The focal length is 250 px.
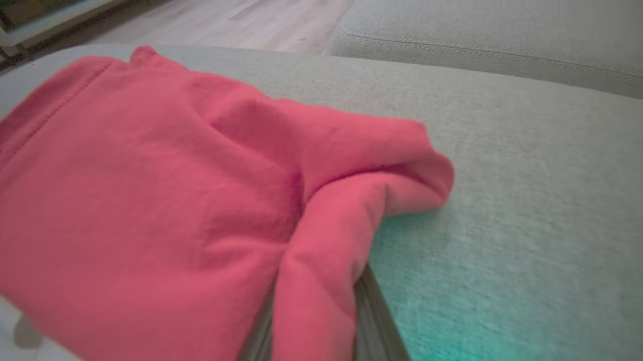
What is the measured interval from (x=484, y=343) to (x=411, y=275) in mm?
31

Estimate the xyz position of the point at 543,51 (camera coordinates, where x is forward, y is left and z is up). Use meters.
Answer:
(0.292, -0.276, 0.185)

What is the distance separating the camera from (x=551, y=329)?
81 millimetres

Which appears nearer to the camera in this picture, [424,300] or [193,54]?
[424,300]

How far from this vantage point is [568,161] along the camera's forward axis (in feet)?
0.419

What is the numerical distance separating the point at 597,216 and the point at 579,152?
0.048 meters

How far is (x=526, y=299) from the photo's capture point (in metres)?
0.088

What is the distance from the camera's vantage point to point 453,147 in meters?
0.137

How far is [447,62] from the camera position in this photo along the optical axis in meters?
0.330

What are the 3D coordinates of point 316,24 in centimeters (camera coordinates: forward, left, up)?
(125.5, 3.0, 90.7)

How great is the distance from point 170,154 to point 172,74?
4.5 centimetres

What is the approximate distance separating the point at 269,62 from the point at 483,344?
0.265 meters

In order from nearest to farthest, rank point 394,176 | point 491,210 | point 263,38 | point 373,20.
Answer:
point 394,176
point 491,210
point 373,20
point 263,38

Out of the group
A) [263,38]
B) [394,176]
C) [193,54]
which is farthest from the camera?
[263,38]

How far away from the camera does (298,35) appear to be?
1.186m

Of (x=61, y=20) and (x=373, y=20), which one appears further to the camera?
(x=61, y=20)

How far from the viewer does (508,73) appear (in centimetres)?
30.9

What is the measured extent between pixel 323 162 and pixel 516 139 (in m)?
0.124

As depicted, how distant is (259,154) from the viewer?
0.099 m

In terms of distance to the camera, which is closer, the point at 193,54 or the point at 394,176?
the point at 394,176

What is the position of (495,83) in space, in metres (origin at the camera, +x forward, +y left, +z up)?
(0.191, -0.137, 0.093)

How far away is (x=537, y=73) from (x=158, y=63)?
0.405 meters

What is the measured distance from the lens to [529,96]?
0.581 ft
